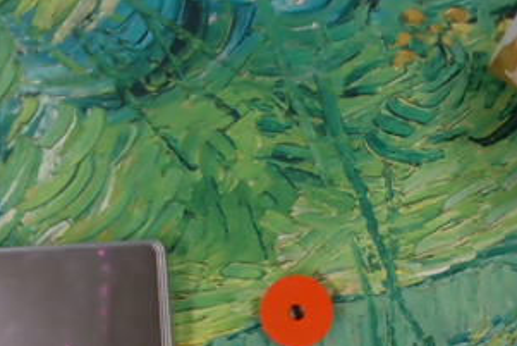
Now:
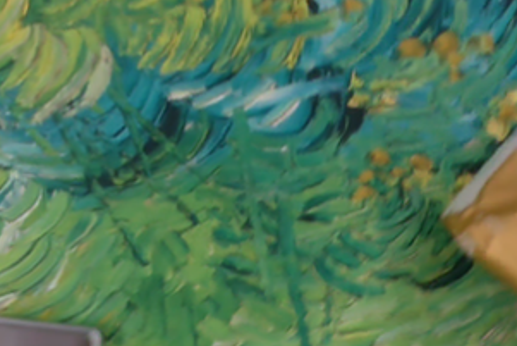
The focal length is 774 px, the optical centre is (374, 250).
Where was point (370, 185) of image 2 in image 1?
[408, 47]
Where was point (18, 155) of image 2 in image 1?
[44, 79]
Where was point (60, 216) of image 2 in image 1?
[99, 133]
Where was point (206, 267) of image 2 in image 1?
[257, 161]
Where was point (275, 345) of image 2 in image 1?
[342, 228]
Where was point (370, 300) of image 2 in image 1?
[430, 166]
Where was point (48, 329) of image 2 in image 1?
[109, 249]
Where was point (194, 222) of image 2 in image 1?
[236, 117]
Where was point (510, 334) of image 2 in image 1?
out of view
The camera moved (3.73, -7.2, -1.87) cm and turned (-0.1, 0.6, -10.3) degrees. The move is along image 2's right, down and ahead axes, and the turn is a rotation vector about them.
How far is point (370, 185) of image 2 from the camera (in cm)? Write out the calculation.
Match in image 1: (408, 47)
Lens distortion: small
Corrected for the turn = (408, 47) rotated by (0.1, -0.6, 10.3) degrees = (436, 54)
Parallax in y = 54 − 185 = -131 px
Pixels from centre = 54 − 250 = -196 px
Depth = (focal length × move down − pixels from centre × move ahead) / parallax = (774 × (-7.2) − (-196) × (-1.87)) / (-131) = (-5572.8 − 366.52) / (-131) = -5939.32 / (-131) = 45.3 cm
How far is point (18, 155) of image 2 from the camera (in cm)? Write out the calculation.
Match in image 1: (44, 79)
Lens distortion: small
Corrected for the turn = (44, 79) rotated by (0.1, -0.6, 10.3) degrees = (71, 20)
Parallax in y = 20 − 155 = -135 px
Pixels from centre = 20 − 250 = -230 px
Depth = (focal length × move down − pixels from centre × move ahead) / parallax = (774 × (-7.2) − (-230) × (-1.87)) / (-135) = (-5572.8 − 430.1) / (-135) = -6002.9 / (-135) = 44.5 cm
